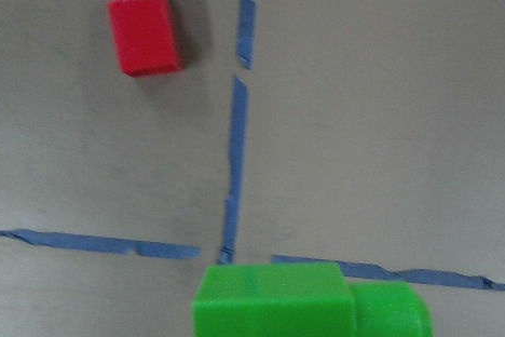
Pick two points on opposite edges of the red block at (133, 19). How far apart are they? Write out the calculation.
Actual span ≈ 3.2 cm
Endpoints: (112, 24), (170, 12)
Span in pixels = √((170 − 112)² + (24 − 12)²) = 59 px
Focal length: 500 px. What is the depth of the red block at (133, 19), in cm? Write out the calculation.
Depth = focal length × actual span / span in pixels = 500 × 3.2 / 59 = 27.1 cm
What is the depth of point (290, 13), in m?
0.302
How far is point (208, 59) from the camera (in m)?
0.304
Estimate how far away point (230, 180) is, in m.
0.318
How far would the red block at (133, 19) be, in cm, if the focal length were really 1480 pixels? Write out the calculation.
Depth = focal length × actual span / span in pixels = 1480 × 3.2 / 59 = 80.3 cm
